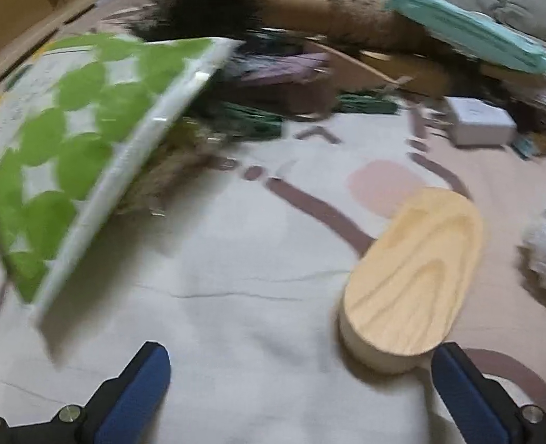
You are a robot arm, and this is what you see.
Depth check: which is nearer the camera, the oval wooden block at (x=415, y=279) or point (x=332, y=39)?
The oval wooden block at (x=415, y=279)
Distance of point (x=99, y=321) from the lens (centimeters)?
Around 12 centimeters
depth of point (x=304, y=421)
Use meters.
Around 0.10 meters
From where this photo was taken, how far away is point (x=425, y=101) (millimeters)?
Around 233 millimeters
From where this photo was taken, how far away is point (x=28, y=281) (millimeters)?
Around 96 millimeters
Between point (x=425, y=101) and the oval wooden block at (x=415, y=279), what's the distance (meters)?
Around 0.19 meters
